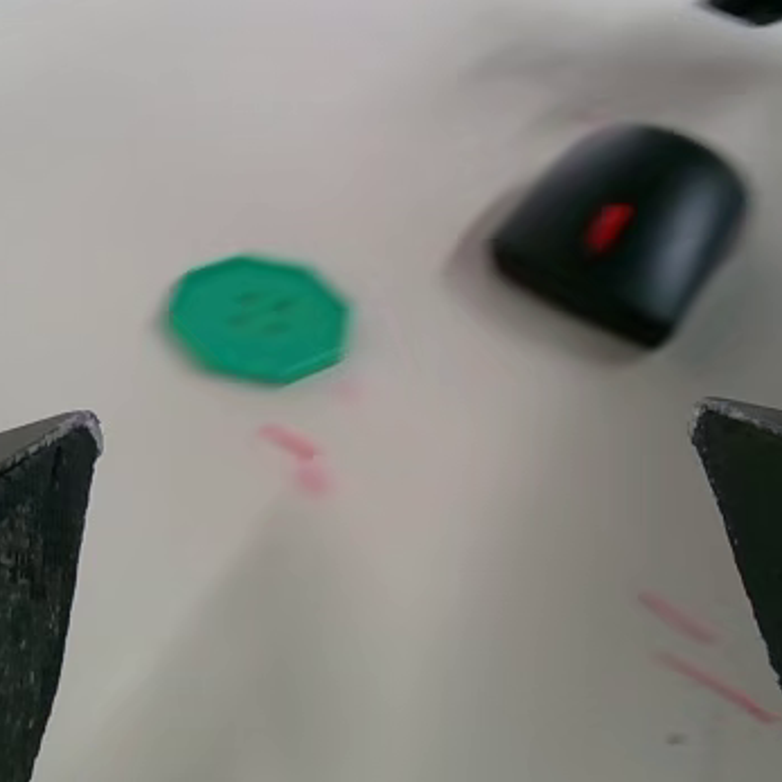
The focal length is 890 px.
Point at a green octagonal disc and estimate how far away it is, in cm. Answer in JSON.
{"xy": [260, 318], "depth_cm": 23.3}
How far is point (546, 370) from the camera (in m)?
0.245
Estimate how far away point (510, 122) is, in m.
0.359
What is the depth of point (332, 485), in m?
0.199
